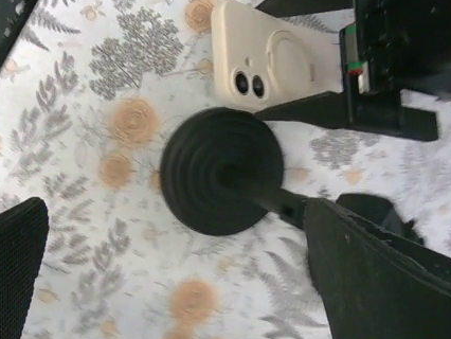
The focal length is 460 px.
The Euclidean distance from the gripper fingertips to the phone is 22 cm.
